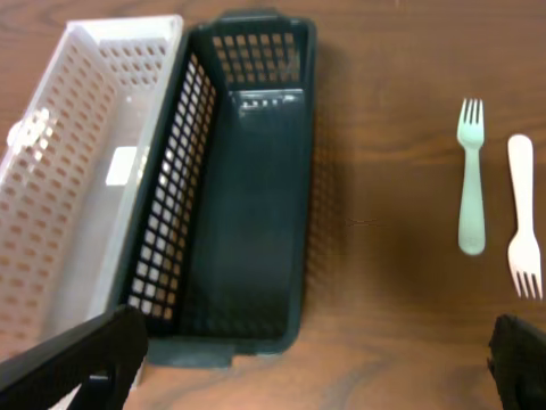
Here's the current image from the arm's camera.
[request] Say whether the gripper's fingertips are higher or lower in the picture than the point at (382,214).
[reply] lower
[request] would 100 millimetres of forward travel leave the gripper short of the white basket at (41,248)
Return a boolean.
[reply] true
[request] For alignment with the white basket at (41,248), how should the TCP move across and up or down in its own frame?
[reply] left by 245 millimetres, down by 100 millimetres
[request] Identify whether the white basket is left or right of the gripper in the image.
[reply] left
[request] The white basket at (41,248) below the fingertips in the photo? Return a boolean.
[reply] false
